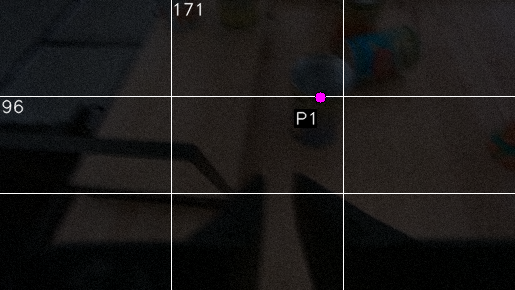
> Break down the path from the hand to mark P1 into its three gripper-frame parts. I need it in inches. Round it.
2 right / 0 up / 7 forward
